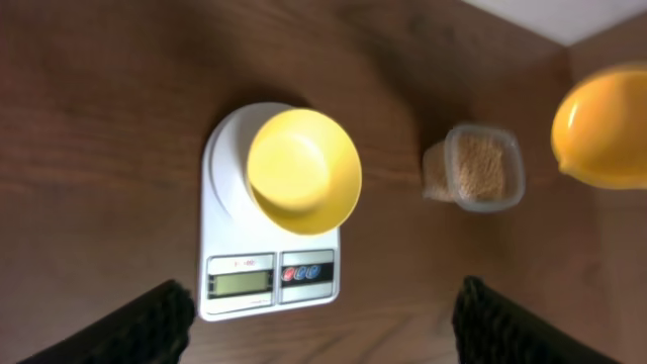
Question: After flipping this image so left swaps with right, is the yellow measuring scoop near [601, 117] on the right or left?
Answer: left

Question: To drop the yellow measuring scoop near [601, 117] out of the shot soonest, which way should the camera pan, right or left?
Answer: left

